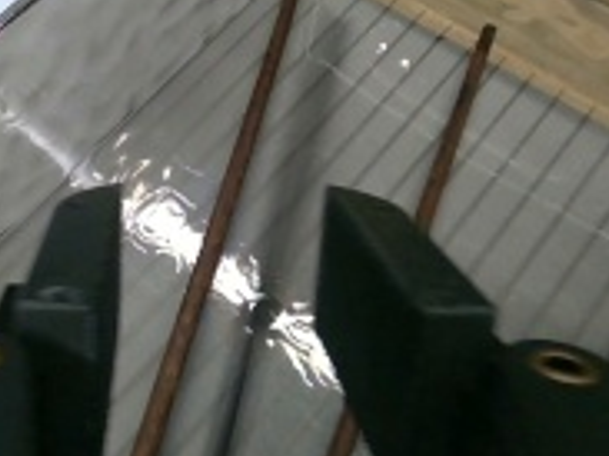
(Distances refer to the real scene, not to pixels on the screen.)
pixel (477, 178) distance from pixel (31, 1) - 14 centimetres.
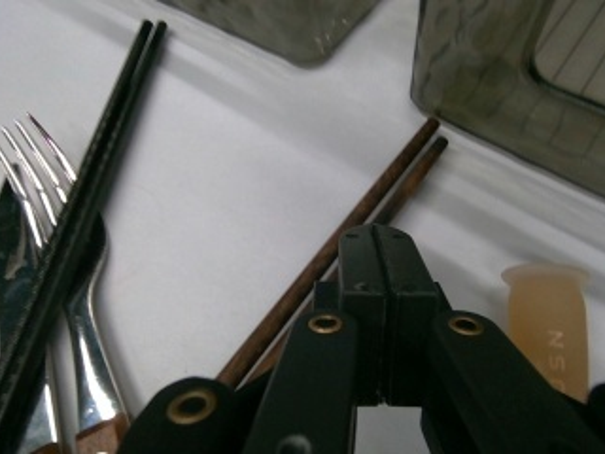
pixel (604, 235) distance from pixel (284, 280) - 10 centimetres.
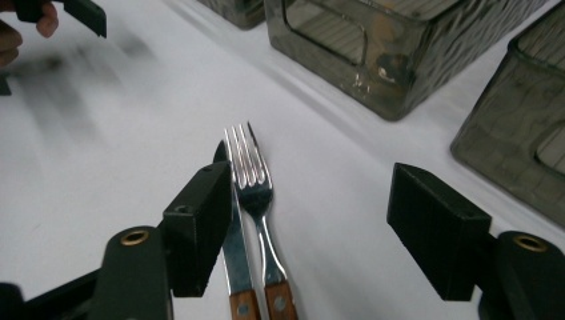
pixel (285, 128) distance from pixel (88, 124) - 17 centimetres.
